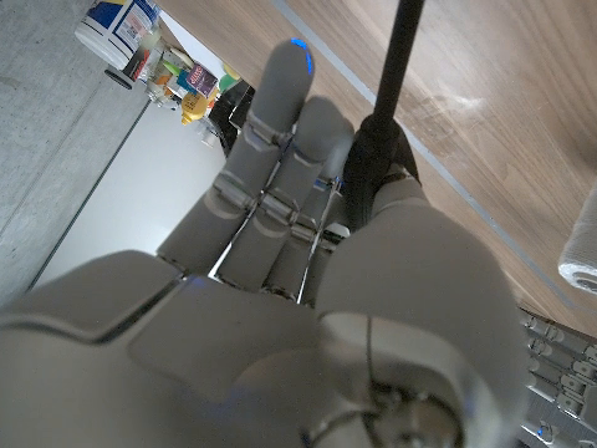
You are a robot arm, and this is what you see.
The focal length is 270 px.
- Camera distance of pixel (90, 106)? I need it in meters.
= 1.38
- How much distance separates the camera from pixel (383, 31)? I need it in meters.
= 0.25
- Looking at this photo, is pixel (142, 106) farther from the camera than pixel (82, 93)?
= Yes
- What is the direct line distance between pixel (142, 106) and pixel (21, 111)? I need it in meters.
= 1.18
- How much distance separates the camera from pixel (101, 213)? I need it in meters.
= 2.10
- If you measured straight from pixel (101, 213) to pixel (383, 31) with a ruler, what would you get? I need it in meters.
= 2.36
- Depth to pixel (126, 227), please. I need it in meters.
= 2.17
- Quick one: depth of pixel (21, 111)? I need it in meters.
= 0.99
